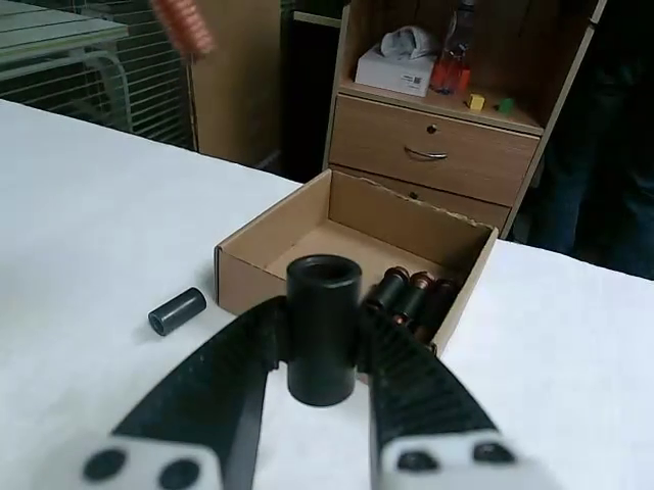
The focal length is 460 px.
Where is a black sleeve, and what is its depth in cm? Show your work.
Position in the image: (324, 325)
Edge pixels: (316, 406), (325, 255)
Apparent span = sqrt((325 - 316)^2 + (406 - 255)^2) = 151 px
Real span: about 4.2 cm
Distance from the camera = focal length * real span / apparent span = 460 * 4.2 / 151 = 12.8 cm
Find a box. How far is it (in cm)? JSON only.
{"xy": [337, 230], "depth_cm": 42.0}
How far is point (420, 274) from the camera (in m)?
0.352
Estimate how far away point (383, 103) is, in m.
1.136
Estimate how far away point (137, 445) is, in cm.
7.6
